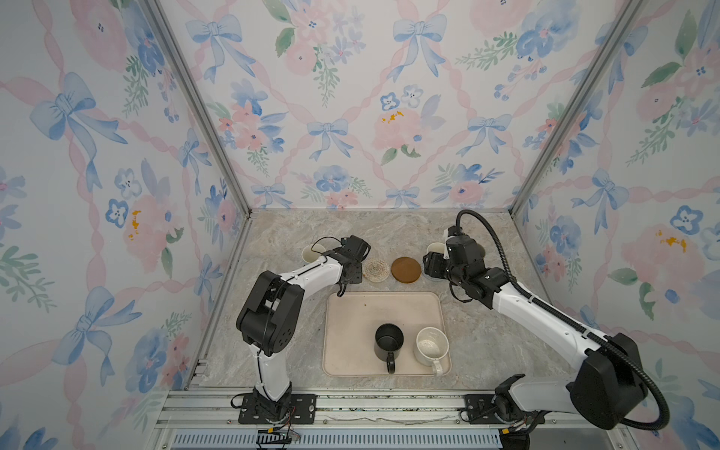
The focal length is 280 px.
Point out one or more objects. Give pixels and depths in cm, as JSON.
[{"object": "black mug", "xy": [389, 340], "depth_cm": 85.9}, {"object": "white speckled mug", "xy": [432, 344], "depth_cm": 85.1}, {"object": "cream white mug", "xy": [434, 247], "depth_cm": 110.7}, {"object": "blue mug", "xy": [315, 250], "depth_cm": 71.3}, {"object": "brown wooden round coaster", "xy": [406, 269], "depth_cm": 104.2}, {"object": "multicolour woven coaster", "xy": [376, 270], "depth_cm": 102.6}]
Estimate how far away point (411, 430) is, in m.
0.73
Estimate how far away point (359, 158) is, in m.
1.07
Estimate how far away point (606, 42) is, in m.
0.76
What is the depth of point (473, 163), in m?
1.10
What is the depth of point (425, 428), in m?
0.73
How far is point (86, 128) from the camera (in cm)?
52.9
